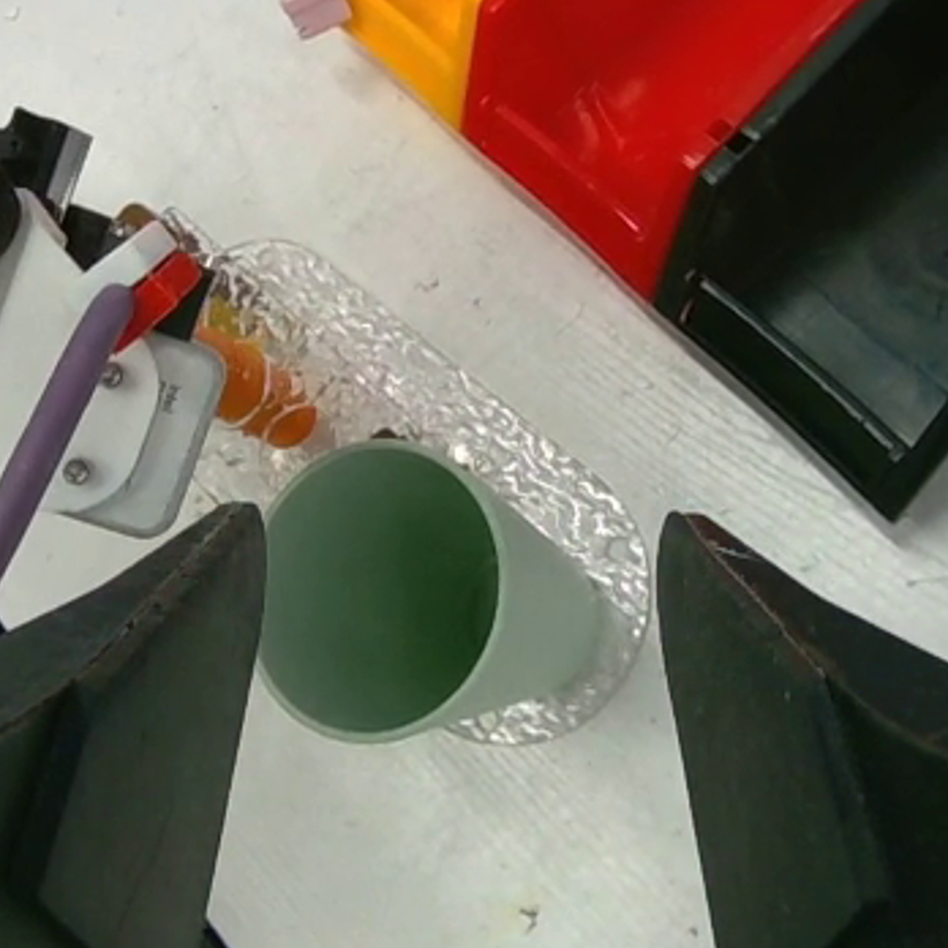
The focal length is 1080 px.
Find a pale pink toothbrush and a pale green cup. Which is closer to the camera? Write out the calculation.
Pale pink toothbrush: at (314, 9), depth ≈ 49.0 cm
Pale green cup: at (423, 611), depth ≈ 40.6 cm
Depths: 40.6 < 49.0
Answer: pale green cup
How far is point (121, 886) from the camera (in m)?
0.09
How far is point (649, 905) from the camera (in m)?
0.38
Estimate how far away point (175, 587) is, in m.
0.11
